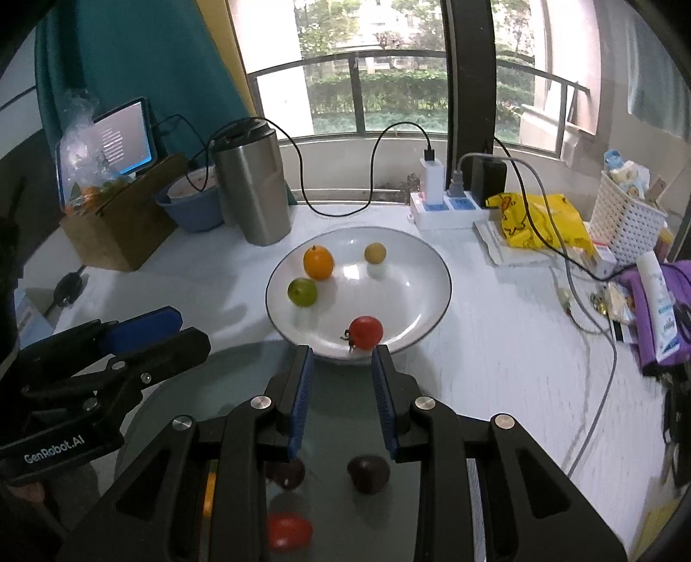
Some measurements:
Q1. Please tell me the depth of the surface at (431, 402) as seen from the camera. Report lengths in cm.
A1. 7.8cm.

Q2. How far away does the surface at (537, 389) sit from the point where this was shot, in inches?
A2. Close to 6.5in.

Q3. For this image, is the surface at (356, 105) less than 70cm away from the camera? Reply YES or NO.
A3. NO.

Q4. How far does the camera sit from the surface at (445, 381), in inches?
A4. It's about 7.6in away.

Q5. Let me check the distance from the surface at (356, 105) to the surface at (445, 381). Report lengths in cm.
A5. I get 186.6cm.

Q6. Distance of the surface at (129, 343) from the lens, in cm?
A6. It's roughly 12.1cm from the lens.

